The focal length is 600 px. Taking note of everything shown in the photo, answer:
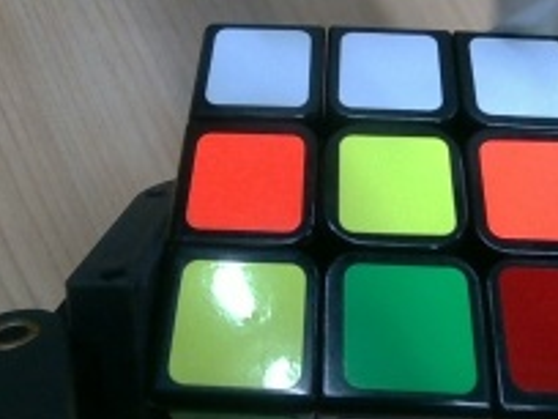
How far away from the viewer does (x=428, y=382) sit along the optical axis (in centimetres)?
6.6

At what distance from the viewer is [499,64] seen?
90 mm

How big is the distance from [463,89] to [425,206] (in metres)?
0.022

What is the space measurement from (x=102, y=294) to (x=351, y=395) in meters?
0.030

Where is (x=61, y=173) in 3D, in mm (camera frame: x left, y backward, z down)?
(50, -140, -8)

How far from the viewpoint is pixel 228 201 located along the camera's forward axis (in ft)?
0.263

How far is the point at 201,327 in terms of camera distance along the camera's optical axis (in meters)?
0.073

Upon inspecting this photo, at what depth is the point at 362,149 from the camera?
0.084m

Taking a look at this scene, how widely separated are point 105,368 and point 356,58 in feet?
0.187

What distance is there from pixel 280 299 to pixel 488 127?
3.9cm

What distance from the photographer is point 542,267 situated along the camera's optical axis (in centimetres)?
7.2

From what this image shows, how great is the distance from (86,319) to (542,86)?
0.071 metres

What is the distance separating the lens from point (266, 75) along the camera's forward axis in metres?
0.090

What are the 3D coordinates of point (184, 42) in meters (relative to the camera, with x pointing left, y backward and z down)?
(0.027, -0.174, -0.049)

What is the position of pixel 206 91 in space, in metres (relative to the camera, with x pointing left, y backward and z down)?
(0.011, -0.089, -0.018)

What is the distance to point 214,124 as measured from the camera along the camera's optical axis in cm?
8.6

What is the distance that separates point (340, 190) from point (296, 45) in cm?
2.8

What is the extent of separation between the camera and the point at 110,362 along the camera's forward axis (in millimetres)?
72
